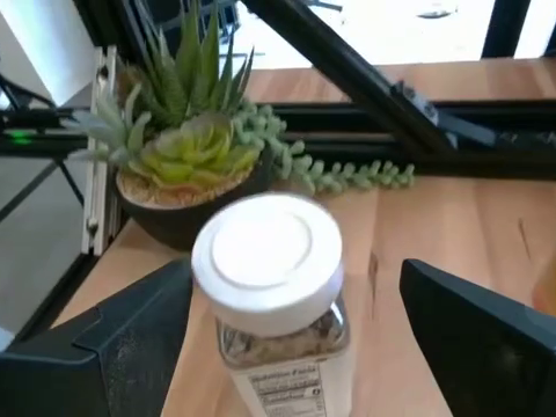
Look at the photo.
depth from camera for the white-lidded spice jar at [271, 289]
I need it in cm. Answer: Close to 10.1 cm.
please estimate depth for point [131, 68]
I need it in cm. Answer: Depth: 21.9 cm.
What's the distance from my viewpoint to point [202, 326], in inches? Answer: Point [202, 326] sits about 8.5 in away.
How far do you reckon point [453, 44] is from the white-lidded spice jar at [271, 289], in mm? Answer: Best guess: 2074 mm.
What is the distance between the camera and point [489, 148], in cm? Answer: Approximately 25.4 cm.
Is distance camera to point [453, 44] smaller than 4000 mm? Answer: Yes
